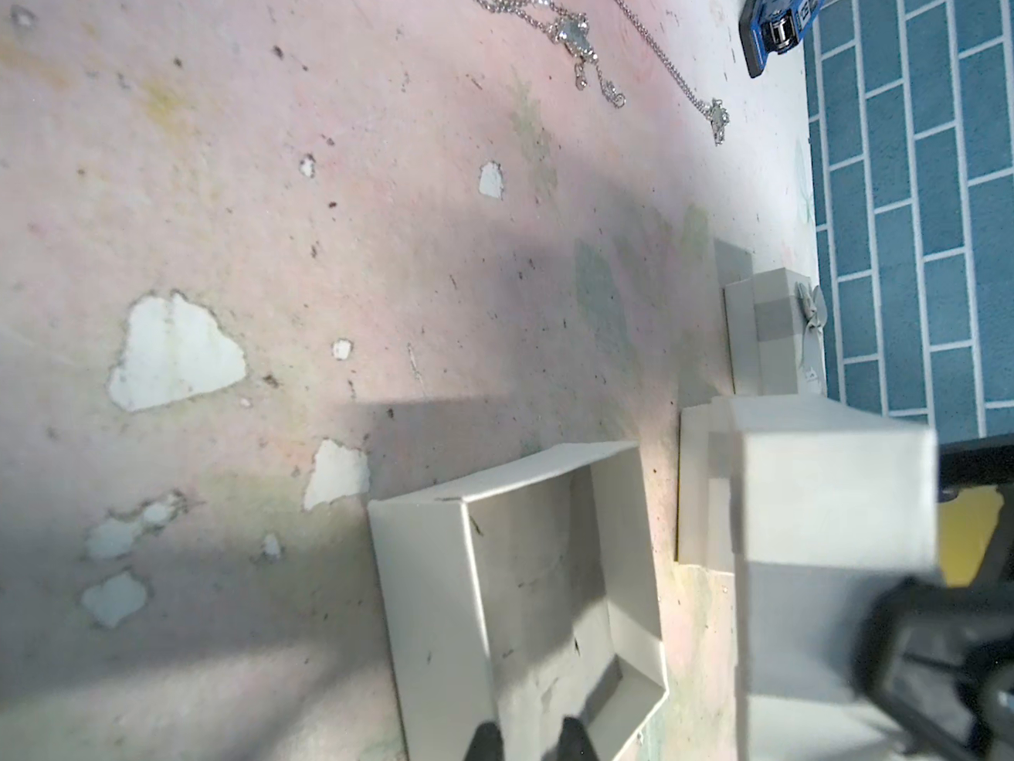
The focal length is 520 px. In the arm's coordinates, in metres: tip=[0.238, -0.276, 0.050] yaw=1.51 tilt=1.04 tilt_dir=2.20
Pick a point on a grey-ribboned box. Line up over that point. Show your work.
Grey-ribboned box: at (768, 337)
Going straight down, the gripper lands at: (452, 701)
Offset right in the picture ≈ 0.231 m
Offset up in the picture ≈ 0.122 m
Picture right, in the arm's axes = (cos(yaw), sin(yaw)) = (cos(1.51), sin(1.51)) = (0.061, 0.998)
Picture up, in the arm's axes = (-sin(yaw), cos(yaw)) = (-0.998, 0.061)
Move = offset right * picture right + offset up * picture up = 0.231 * (0.061, 0.998) + 0.122 * (-0.998, 0.061) = (-0.108, 0.238) m
Target = tip + move = (0.238, -0.276) + (-0.108, 0.238) = (0.130, -0.038) m
Distance to move = sqrt((-0.108)^2 + 0.238^2) = 0.261 m
Lined up before the move (within 0.02 m)? 0.261 >= 0.02, so no
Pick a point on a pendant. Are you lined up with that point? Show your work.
Pendant: at (575, 28)
Going straight down, the gripper lands at: (452, 701)
Offset right in the picture ≈ 0.065 m
Offset up in the picture ≈ 0.195 m
Picture right, in the arm's axes = (cos(yaw), sin(yaw)) = (cos(1.51), sin(1.51)) = (0.061, 0.998)
Picture up, in the arm's axes = (-sin(yaw), cos(yaw)) = (-0.998, 0.061)
Move = offset right * picture right + offset up * picture up = 0.065 * (0.061, 0.998) + 0.195 * (-0.998, 0.061) = (-0.191, 0.077) m
Target = tip + move = (0.238, -0.276) + (-0.191, 0.077) = (0.047, -0.199) m
Distance to move = sqrt((-0.191)^2 + 0.077^2) = 0.206 m
Lined up (within 0.02 m)? 0.206 >= 0.02, so no
